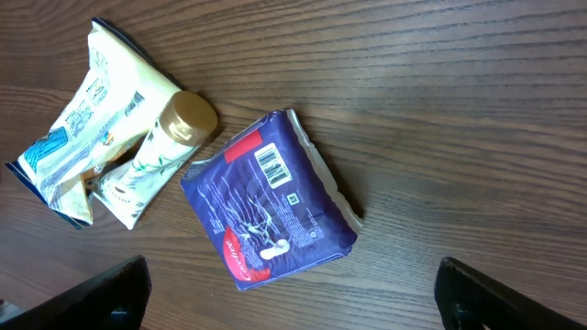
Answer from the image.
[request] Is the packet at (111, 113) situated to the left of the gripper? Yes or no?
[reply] yes
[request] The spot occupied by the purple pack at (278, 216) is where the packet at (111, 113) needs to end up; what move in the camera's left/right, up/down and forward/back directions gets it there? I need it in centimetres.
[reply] right: 18.0 cm, down: 9.6 cm, back: 7.2 cm
